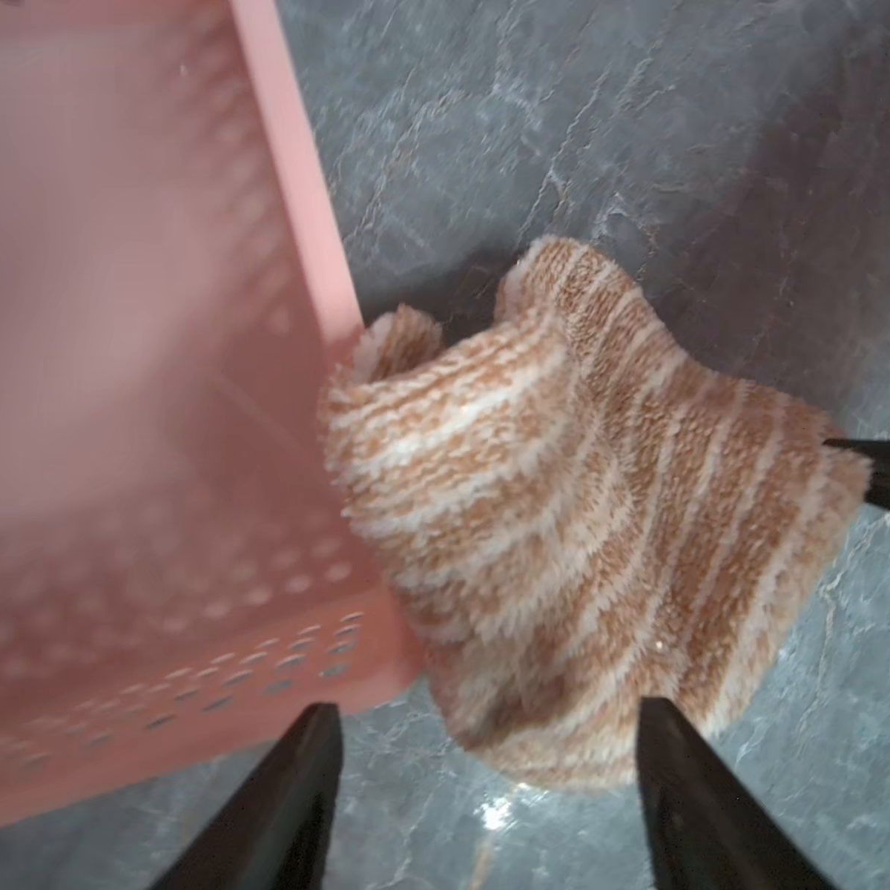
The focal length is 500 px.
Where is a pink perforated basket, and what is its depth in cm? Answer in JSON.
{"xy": [81, 582], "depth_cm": 18.5}
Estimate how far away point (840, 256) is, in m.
0.246
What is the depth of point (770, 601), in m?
0.139
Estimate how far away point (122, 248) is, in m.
0.195
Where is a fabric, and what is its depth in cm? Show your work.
Position in the image: (605, 505)
Endpoints: (432, 691), (679, 346)
Apparent size = √((679 − 432)² + (691 − 346)²) = 424 px
Actual size ≈ 12.5 cm
Distance = focal length × actual size / apparent size = 500 × 12.5 / 424 = 14.7 cm
